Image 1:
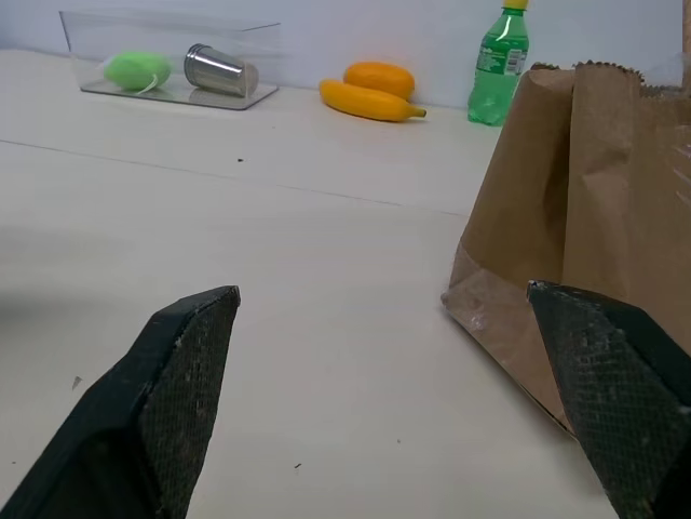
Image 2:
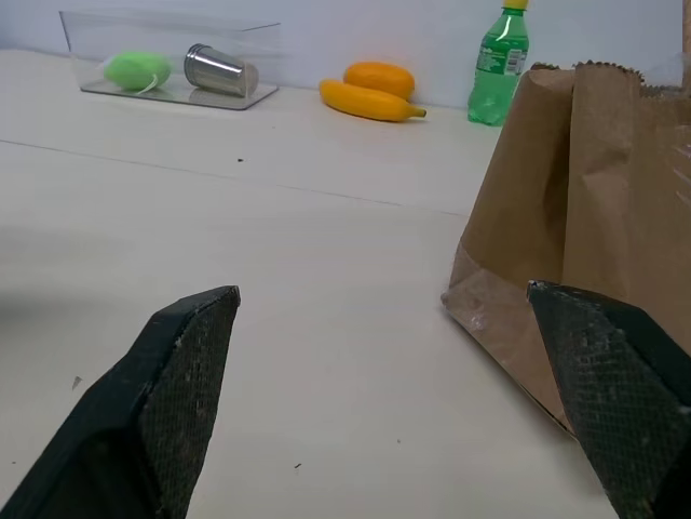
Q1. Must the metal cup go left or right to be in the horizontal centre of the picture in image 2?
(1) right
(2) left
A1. (1)

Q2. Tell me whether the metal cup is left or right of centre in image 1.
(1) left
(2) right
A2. (1)

